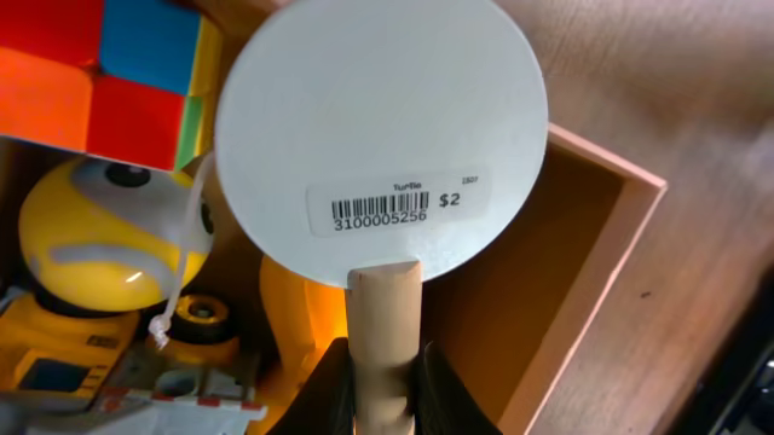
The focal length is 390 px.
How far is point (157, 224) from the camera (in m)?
0.128
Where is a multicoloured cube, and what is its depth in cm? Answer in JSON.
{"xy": [109, 61], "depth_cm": 11.1}
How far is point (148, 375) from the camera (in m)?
0.141
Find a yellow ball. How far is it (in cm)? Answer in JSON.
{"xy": [103, 209], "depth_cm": 12.1}
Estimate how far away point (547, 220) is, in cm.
14.1
